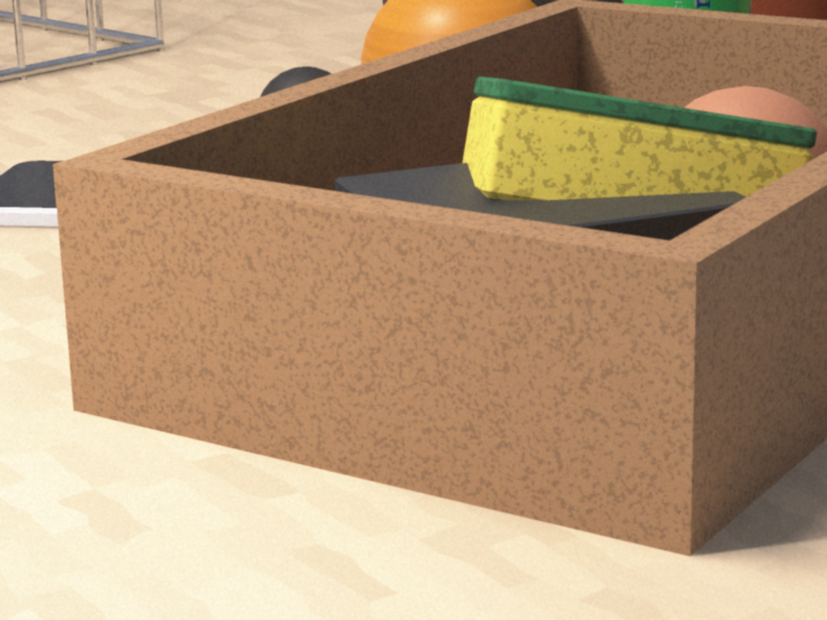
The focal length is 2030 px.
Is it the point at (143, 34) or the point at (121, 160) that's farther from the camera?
point at (143, 34)
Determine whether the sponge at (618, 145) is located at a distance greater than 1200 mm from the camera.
No.
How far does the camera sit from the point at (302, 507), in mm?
529
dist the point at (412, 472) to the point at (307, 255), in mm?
64
